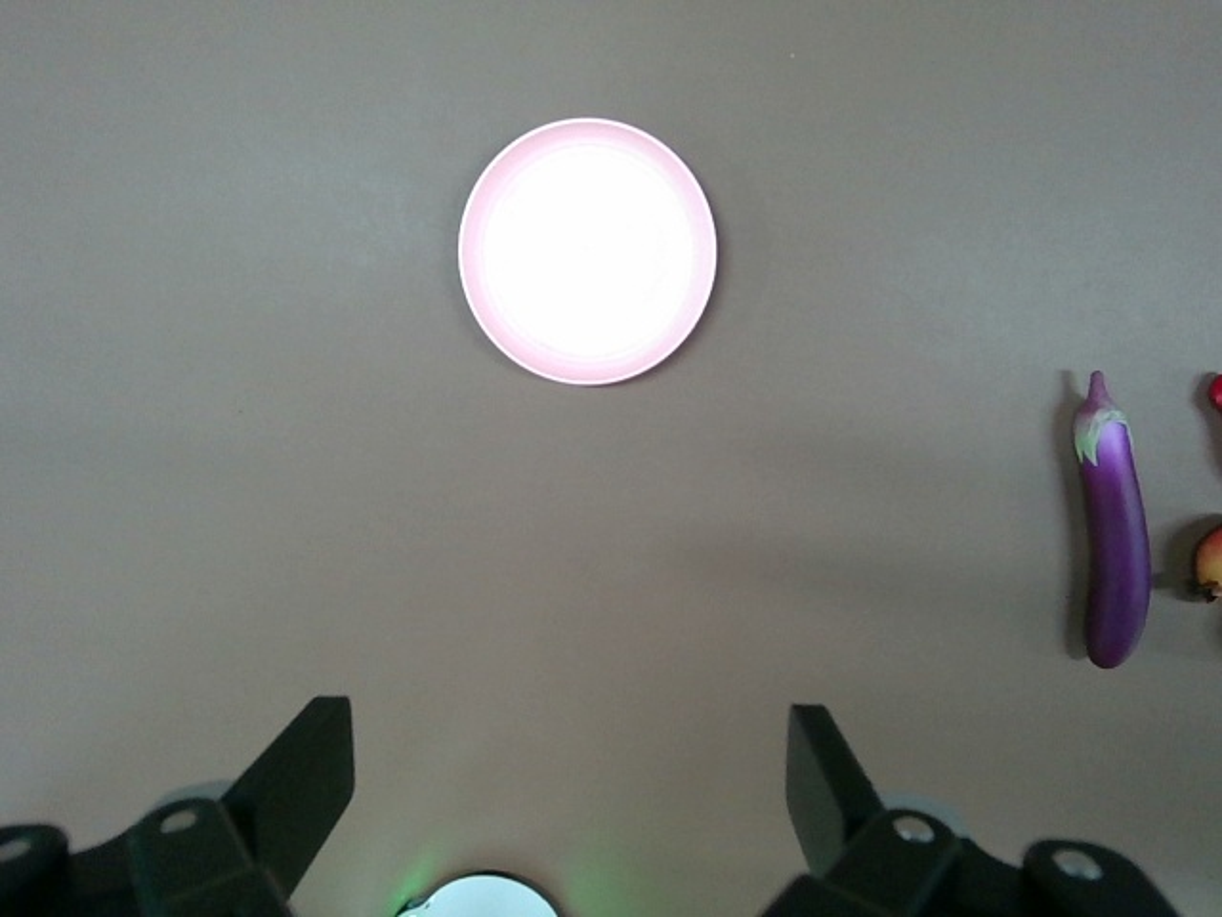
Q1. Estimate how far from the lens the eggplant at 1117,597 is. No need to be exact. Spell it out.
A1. Five hundred ninety-seven millimetres

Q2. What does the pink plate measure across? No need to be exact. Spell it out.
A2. One hundred ninety-seven millimetres

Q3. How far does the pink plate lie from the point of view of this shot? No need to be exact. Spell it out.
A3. Five hundred eighty millimetres

